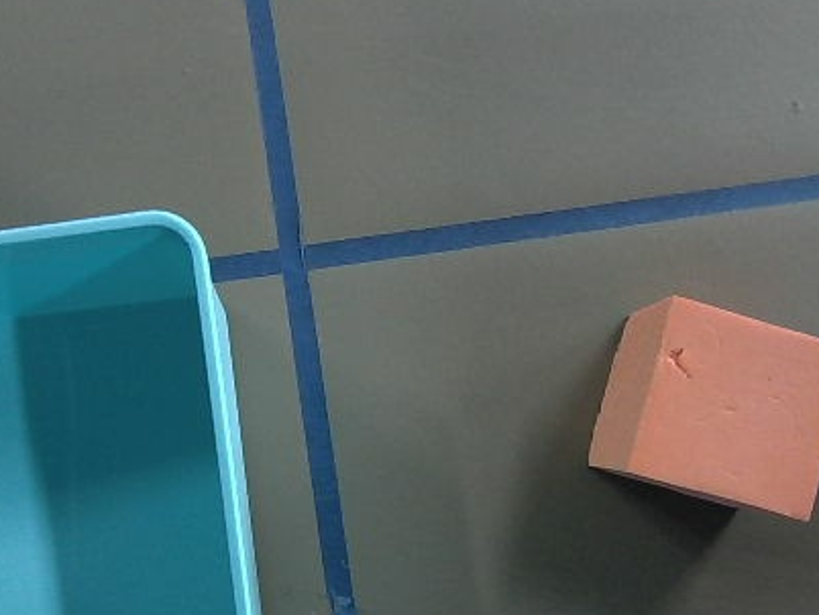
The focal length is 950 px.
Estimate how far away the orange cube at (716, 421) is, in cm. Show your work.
Real size: about 6.0 cm
Edges: (696, 493), (745, 319)
Apparent size = sqrt((745 - 696)^2 + (493 - 319)^2) = 181 px
Depth = focal length * real size / apparent size = 950 * 6.0 / 181 = 31.5 cm
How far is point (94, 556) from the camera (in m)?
0.364
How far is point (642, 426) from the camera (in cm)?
31.4
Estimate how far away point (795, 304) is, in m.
0.376
